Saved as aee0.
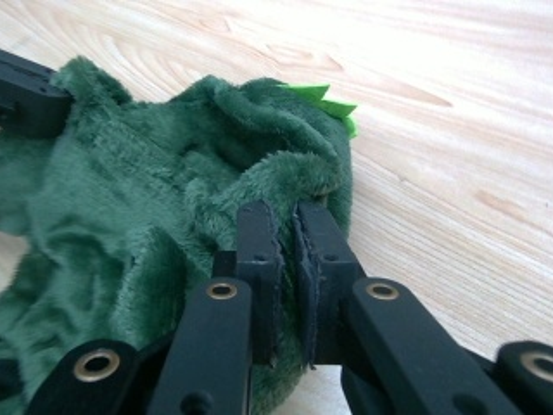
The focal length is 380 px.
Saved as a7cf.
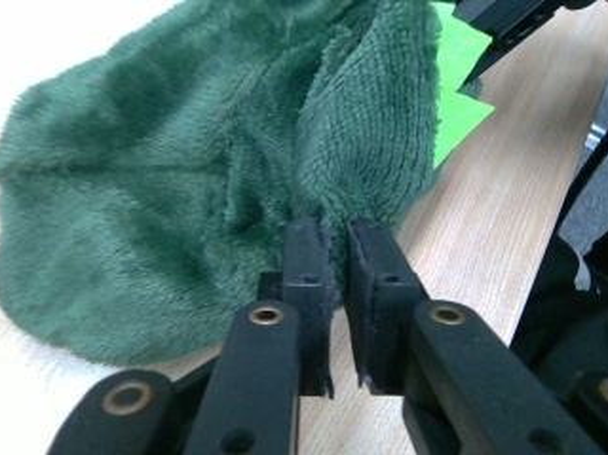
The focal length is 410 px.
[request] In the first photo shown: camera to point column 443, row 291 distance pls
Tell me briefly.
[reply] Maybe 0.167 metres.
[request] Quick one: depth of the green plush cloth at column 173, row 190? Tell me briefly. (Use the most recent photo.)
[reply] The depth is 0.140 metres.
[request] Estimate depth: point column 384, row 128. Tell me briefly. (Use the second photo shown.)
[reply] Close to 0.099 metres.
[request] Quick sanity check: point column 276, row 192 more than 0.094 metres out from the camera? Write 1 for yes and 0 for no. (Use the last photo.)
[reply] 1
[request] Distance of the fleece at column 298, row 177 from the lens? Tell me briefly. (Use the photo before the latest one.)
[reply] That's 0.103 metres.
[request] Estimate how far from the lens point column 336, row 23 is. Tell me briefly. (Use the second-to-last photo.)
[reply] It's 0.280 metres away.
